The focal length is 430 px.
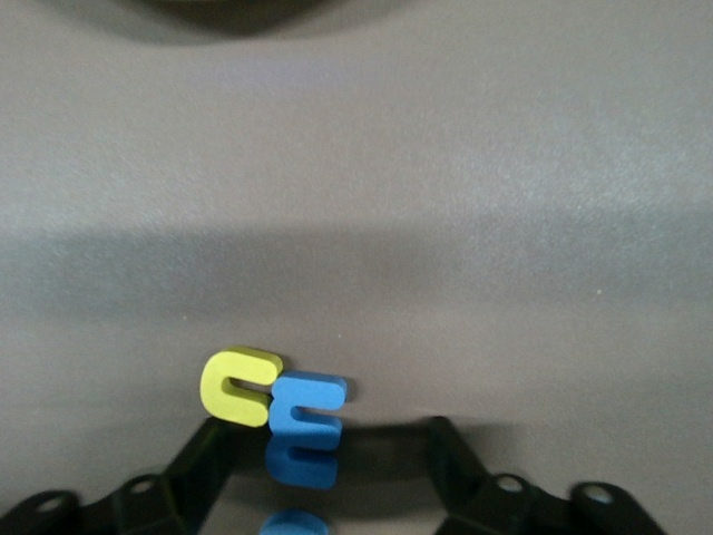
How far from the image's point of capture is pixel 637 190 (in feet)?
0.455

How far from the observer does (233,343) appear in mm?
149

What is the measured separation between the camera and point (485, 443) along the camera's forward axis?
0.482 feet

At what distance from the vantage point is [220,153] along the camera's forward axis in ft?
0.472

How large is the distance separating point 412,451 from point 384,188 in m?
0.090

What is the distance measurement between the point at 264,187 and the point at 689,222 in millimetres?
139

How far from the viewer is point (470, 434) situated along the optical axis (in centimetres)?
14.7

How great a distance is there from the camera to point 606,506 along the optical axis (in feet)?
0.314

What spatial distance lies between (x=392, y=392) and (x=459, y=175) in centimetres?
7.6

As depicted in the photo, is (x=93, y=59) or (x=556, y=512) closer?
(x=556, y=512)

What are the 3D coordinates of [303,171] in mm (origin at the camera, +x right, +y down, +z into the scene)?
(-18, -33, 143)

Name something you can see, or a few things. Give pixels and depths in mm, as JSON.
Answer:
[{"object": "blue letter", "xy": [304, 428], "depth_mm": 145}, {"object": "yellow letter", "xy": [237, 386], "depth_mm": 149}]

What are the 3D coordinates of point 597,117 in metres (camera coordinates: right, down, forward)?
(0.077, -0.049, 0.137)

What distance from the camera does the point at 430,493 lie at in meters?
0.149

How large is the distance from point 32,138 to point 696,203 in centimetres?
22.3

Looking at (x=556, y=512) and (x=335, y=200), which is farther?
(x=335, y=200)

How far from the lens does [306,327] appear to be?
147 millimetres
